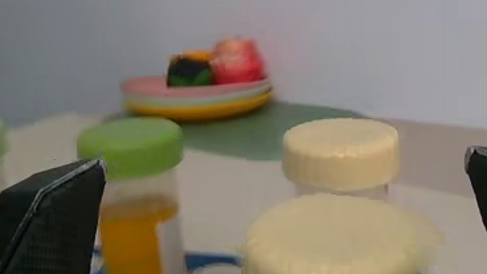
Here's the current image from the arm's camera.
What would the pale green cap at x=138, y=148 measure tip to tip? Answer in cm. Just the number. 3.2
